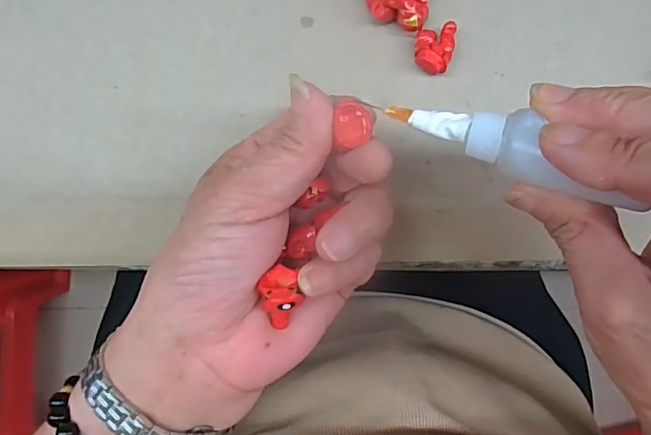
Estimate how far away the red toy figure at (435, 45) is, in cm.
24.2
